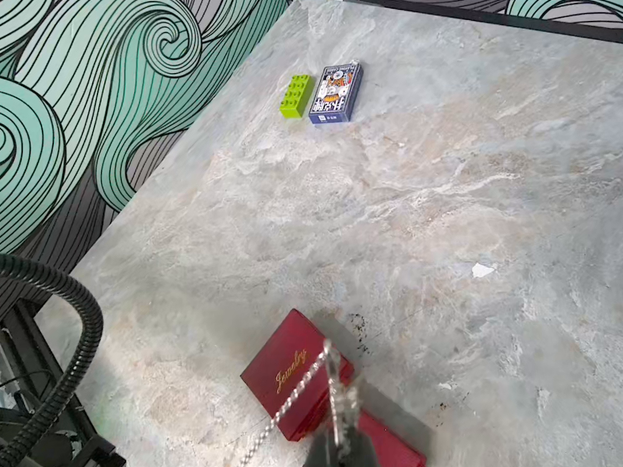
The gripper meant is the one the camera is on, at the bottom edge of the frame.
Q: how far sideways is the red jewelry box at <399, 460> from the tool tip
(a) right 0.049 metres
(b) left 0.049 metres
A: (a)
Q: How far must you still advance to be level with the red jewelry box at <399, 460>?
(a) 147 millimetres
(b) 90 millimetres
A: (a)
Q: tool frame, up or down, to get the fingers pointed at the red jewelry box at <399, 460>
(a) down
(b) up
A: (a)
